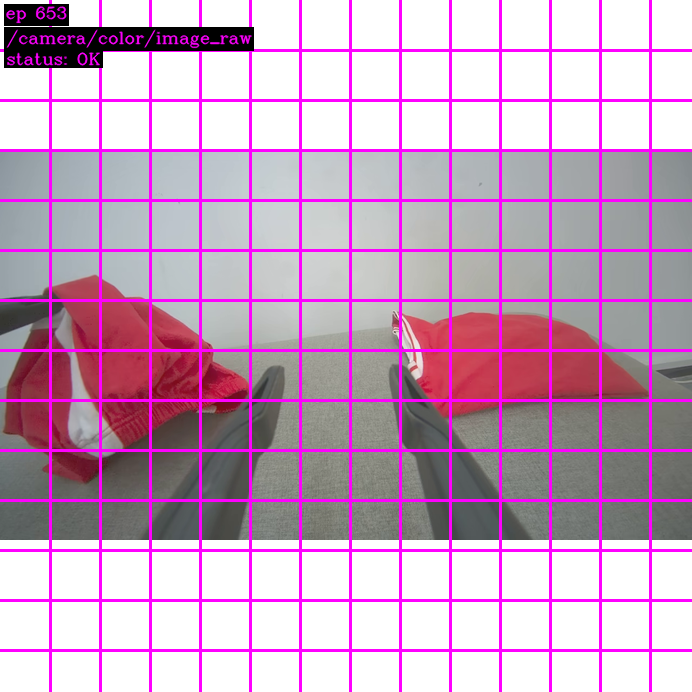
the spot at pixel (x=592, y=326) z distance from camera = 24.0 inches
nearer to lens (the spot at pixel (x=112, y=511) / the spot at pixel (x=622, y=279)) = the spot at pixel (x=112, y=511)
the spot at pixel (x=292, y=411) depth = 10.4 inches
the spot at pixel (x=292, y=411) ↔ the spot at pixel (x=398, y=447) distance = 4.3 inches
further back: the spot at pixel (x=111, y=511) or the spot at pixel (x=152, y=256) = the spot at pixel (x=152, y=256)
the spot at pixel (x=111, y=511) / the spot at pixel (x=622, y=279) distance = 35.6 inches
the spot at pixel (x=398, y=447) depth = 8.6 inches
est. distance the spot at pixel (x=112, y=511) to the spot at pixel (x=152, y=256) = 19.4 inches
